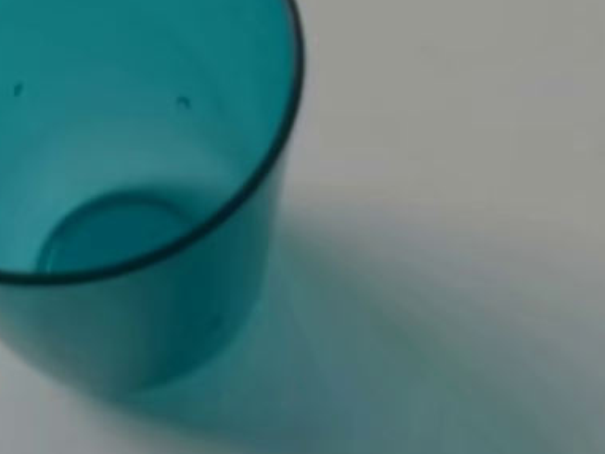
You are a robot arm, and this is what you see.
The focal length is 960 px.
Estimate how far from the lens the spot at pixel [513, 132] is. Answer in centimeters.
The spot at pixel [513, 132] sits about 25.9 centimeters away.
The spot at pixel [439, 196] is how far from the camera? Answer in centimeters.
The depth is 25.1 centimeters.
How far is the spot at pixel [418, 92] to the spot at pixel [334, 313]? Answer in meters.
About 0.065 meters.
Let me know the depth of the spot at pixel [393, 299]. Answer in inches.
Roughly 9.5 inches.
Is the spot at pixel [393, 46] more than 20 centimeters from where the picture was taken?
yes
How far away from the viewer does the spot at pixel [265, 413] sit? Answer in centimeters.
Close to 23.0 centimeters.
